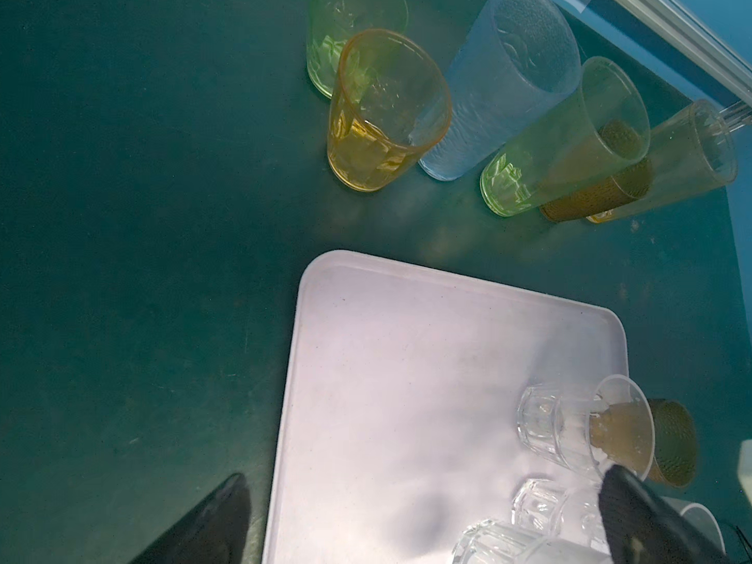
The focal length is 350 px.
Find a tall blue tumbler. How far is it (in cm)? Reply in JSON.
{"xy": [512, 74], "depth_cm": 22.2}
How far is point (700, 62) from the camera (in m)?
0.531
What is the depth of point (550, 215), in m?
0.407
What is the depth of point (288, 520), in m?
0.237
